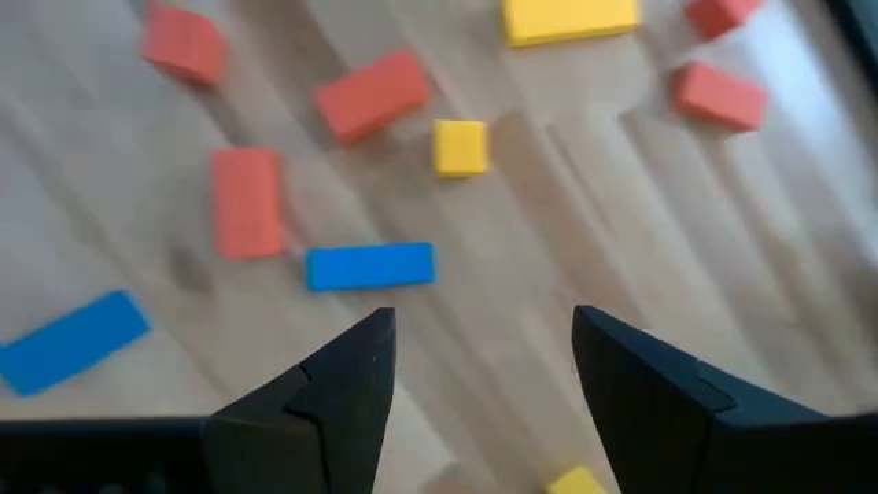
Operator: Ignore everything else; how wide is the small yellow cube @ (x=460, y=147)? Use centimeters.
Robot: 3.3 cm
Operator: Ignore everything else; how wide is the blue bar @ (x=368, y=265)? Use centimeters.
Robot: 2.6 cm
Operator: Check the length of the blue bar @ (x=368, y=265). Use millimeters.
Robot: 79 mm
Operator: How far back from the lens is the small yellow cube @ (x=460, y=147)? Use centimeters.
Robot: 26.4 cm
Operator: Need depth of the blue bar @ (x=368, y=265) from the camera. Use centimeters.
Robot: 27.4 cm
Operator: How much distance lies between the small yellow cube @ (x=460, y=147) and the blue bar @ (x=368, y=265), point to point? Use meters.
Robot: 0.091 m
